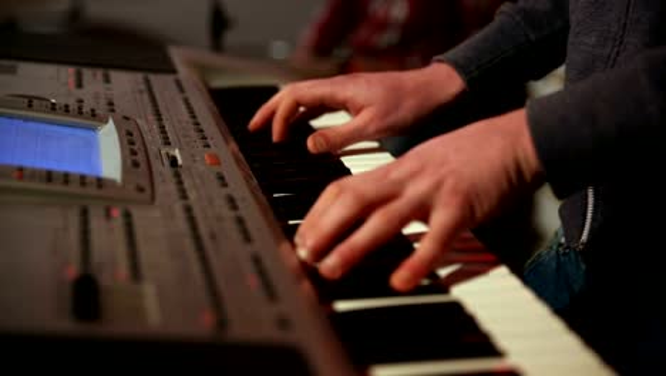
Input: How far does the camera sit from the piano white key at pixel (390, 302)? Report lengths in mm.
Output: 793
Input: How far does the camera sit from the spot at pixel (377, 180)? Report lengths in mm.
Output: 789
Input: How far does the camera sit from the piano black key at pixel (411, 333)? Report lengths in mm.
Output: 759
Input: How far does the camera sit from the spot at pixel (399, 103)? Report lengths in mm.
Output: 1020
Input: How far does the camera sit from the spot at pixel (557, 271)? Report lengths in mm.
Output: 1032
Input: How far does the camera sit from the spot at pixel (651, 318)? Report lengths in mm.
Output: 935
